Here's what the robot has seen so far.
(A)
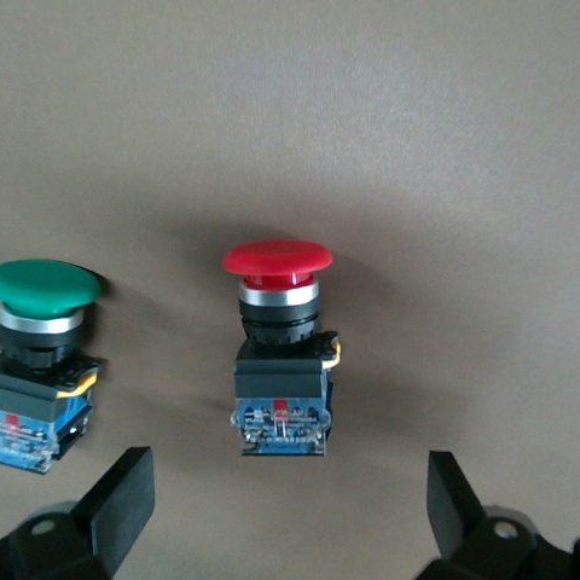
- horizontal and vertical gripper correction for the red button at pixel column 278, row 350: 0.6 centimetres left / 3.7 centimetres up.
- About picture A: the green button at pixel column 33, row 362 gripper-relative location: 9.6 centimetres left / 3.3 centimetres up / 1.1 centimetres forward.
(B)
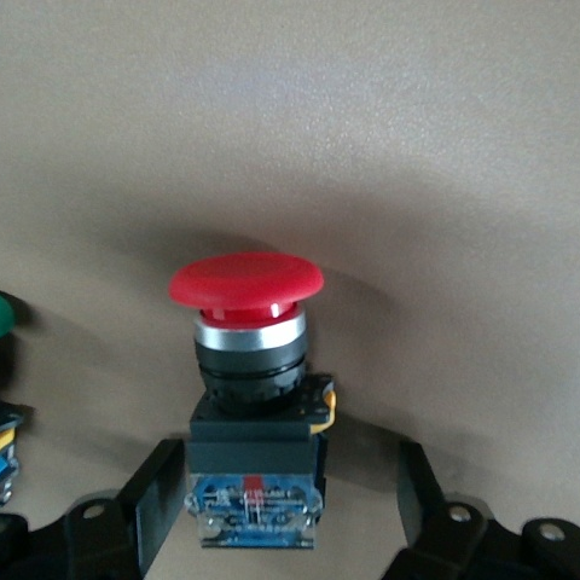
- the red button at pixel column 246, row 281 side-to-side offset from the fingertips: 0.8 centimetres left.
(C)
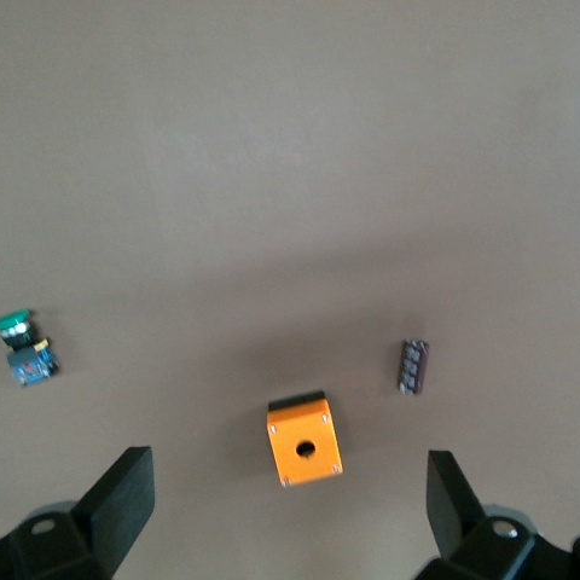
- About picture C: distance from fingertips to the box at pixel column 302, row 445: 39.2 centimetres.
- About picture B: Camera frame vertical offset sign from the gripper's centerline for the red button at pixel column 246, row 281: Up.
